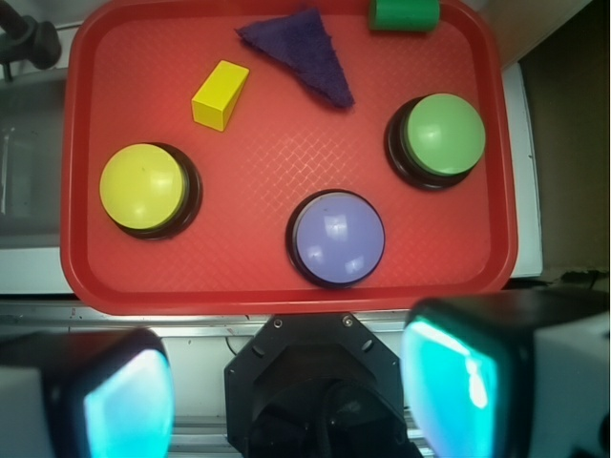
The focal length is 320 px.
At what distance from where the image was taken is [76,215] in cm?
26.9

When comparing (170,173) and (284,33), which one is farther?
(284,33)

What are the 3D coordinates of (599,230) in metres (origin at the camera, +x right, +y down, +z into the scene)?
(0.260, -0.003, 0.239)

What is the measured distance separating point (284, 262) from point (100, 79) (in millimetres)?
248

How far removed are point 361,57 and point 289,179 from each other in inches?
5.53

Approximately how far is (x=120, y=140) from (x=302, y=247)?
195 mm

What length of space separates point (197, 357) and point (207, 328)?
0.090ft

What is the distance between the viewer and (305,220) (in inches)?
10.04

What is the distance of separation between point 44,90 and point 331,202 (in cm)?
29.9

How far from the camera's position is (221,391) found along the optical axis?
27.6 centimetres

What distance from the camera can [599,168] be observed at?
23.5 cm

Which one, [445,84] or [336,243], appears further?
[445,84]

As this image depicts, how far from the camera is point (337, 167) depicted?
0.291 metres

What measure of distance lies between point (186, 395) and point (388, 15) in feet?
1.290

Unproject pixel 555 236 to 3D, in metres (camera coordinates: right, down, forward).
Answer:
(0.255, 0.003, 0.284)

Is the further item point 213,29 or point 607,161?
point 213,29

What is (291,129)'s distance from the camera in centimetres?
29.2

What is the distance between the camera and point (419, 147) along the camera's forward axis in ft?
0.849

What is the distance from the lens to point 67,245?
0.262 metres

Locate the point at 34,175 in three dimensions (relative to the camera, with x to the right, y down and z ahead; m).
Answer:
(-0.242, -0.055, 0.280)

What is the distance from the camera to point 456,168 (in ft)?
0.851
